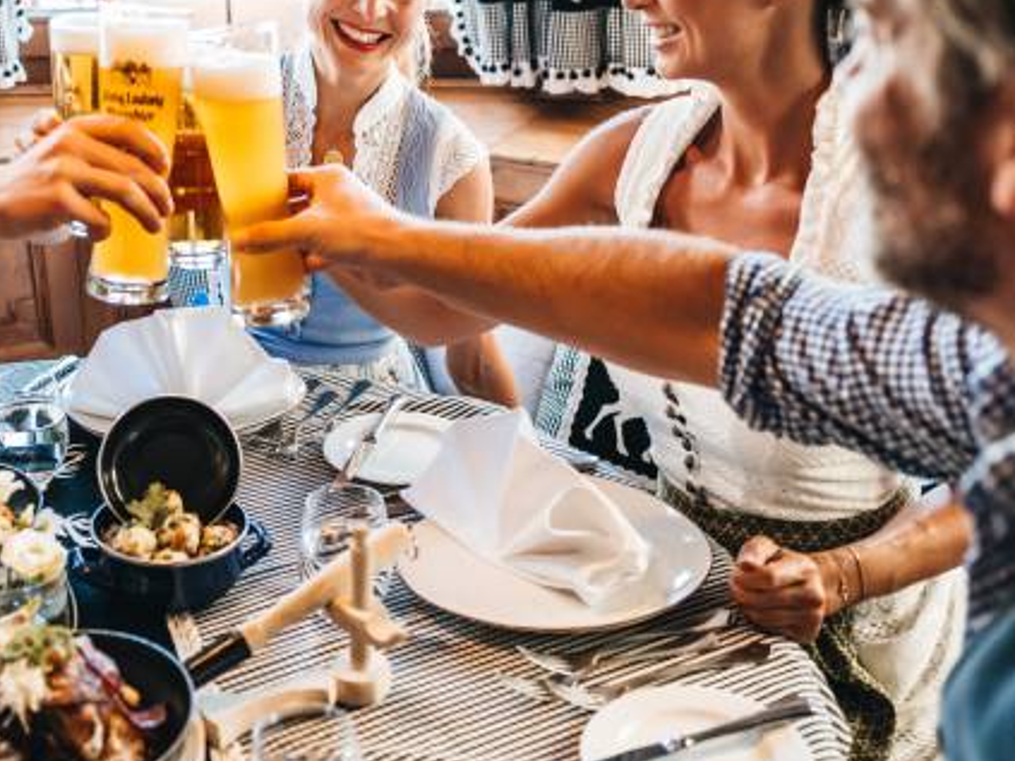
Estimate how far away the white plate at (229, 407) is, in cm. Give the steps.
Endpoints: (66, 414), (303, 397)
Actual span ≈ 30.7 cm
Span in pixels = √((303 - 66)² + (414 - 397)²) = 238 px
Focal length ≈ 1220 px
Distance = focal length × actual span / span in pixels = 1220 × 30.7 / 238 = 157.4 cm
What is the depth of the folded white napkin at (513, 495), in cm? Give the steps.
Endpoints: (444, 433), (611, 597)
Actual span ≈ 25.2 cm
Span in pixels = √((611 - 444)² + (597 - 433)²) = 234 px
Distance = focal length × actual span / span in pixels = 1220 × 25.2 / 234 = 131.4 cm
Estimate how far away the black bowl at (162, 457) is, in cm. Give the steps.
Endpoints: (96, 461), (242, 461)
Actual span ≈ 16.2 cm
Span in pixels = 242 - 96 = 146 px
Distance = focal length × actual span / span in pixels = 1220 × 16.2 / 146 = 135.4 cm
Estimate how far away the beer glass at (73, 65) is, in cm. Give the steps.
Endpoints: (73, 12), (77, 115)
Actual span ≈ 11.1 cm
Span in pixels = √((77 - 73)² + (115 - 12)²) = 103 px
Distance = focal length × actual span / span in pixels = 1220 × 11.1 / 103 = 131.5 cm
